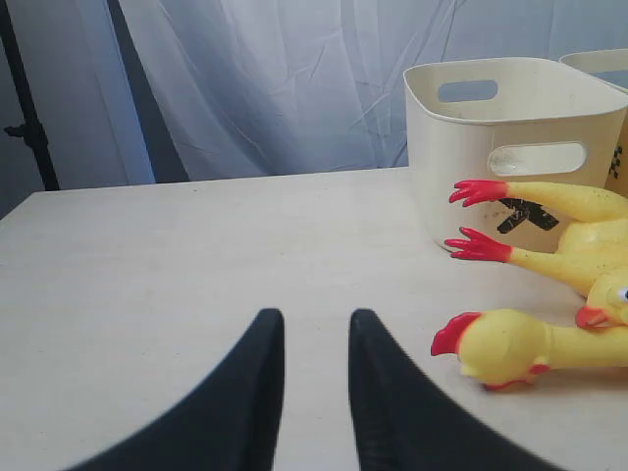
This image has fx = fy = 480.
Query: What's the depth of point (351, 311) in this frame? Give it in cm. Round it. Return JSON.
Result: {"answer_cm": 42}
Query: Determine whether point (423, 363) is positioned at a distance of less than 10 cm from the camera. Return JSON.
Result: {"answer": false}
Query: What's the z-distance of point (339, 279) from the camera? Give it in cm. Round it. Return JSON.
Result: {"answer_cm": 47}
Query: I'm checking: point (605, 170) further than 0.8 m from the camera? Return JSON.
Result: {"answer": false}
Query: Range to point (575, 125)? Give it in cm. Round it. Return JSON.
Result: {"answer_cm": 40}
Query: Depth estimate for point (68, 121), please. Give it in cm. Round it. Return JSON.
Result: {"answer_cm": 97}
